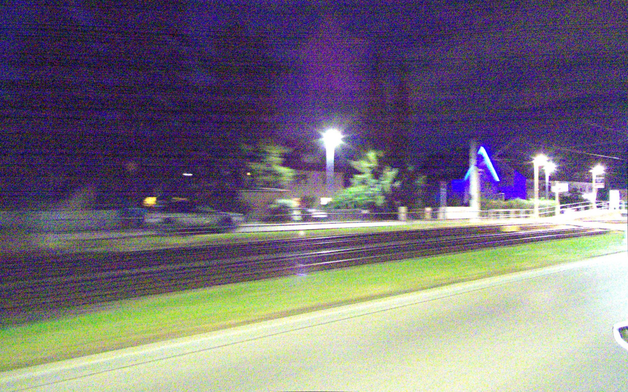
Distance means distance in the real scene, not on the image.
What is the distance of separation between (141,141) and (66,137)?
3.52 m

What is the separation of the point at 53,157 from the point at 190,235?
34.7 ft

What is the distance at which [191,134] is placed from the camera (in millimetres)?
18562

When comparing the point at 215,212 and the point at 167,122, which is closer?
the point at 215,212

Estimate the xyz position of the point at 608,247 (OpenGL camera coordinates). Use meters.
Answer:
(8.25, -1.34, -9.10)

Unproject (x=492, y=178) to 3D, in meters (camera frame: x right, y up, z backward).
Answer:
(33.82, 3.62, -61.73)

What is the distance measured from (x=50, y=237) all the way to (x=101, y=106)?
31.7ft

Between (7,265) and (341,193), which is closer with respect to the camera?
(7,265)

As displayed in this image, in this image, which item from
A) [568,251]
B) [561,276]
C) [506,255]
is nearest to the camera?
[561,276]

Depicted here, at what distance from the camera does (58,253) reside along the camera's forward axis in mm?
10140

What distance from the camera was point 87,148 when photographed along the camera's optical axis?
53.4 ft

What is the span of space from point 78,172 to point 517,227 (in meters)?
23.4

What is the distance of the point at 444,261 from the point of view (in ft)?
23.4

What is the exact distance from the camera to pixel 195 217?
14.6 metres

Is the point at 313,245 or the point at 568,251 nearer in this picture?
the point at 568,251

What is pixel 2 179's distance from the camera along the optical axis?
51.1 feet

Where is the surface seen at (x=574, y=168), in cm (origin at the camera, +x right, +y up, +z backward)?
(5868, 655, -7333)

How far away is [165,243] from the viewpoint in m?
11.9

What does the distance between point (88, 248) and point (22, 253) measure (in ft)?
5.57

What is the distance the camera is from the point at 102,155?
1739cm

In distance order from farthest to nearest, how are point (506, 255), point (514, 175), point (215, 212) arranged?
point (514, 175) > point (215, 212) > point (506, 255)

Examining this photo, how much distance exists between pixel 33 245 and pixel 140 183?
8.38 m

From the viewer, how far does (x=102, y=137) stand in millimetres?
16678
